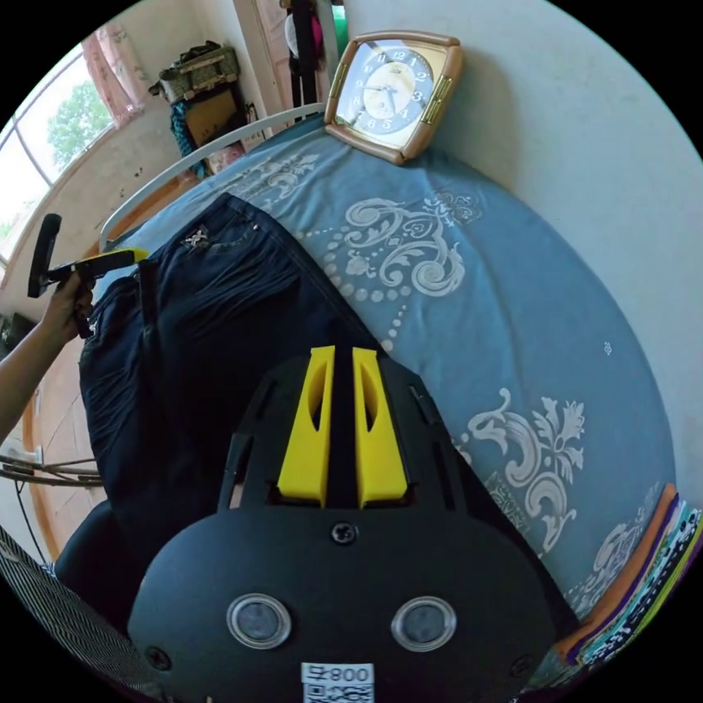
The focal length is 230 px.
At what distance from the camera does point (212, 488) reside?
1.013ft

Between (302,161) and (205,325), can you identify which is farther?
(302,161)

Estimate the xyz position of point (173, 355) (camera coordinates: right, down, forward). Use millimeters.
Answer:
(-366, 7, 385)

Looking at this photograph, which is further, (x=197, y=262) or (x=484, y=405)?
(x=197, y=262)

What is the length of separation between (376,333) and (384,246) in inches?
8.57

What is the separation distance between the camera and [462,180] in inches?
22.07

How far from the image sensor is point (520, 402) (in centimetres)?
34.4

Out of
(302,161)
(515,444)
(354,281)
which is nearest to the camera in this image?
(515,444)

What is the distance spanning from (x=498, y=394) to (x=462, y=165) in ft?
2.541

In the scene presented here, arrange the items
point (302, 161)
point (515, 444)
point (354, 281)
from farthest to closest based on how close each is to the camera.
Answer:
point (302, 161) > point (354, 281) > point (515, 444)

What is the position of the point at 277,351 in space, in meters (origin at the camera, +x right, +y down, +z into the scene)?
(-0.132, -0.001, 0.395)

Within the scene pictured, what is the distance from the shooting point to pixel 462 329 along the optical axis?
401 millimetres

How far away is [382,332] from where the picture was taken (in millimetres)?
414

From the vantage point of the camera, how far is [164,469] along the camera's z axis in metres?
0.315

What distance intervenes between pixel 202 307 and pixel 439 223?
0.592 m

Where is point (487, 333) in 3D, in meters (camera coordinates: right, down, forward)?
(0.260, -0.035, 0.394)

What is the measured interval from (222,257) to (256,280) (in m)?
0.142

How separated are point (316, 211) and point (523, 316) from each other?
0.563 meters

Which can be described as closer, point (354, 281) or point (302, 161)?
point (354, 281)

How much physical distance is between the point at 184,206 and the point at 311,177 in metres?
0.523

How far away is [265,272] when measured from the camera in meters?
0.460

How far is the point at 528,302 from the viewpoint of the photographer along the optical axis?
41.3 centimetres

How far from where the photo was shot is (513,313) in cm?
40.5
